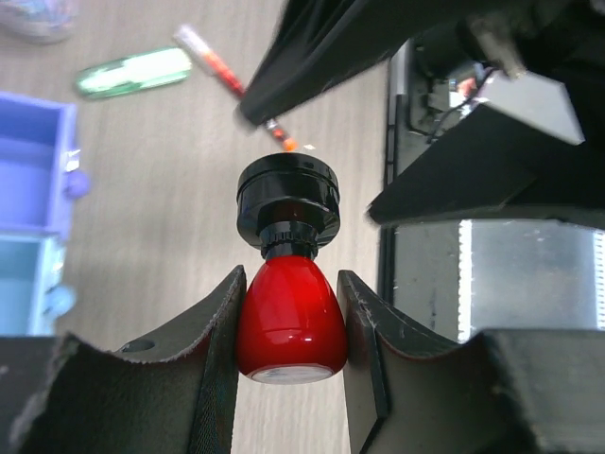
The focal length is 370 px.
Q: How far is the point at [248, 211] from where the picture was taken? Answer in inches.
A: It's roughly 5.2 inches from the lens.
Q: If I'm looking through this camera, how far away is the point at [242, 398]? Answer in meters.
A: Estimated at 0.321 meters.
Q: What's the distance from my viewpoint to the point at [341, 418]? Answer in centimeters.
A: It's about 36.9 centimeters away.
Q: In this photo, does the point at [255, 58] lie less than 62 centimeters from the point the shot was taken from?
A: Yes
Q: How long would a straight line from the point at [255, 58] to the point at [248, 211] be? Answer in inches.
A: That's roughly 10.7 inches.
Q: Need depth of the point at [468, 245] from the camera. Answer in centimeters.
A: 48.1 centimeters or so.
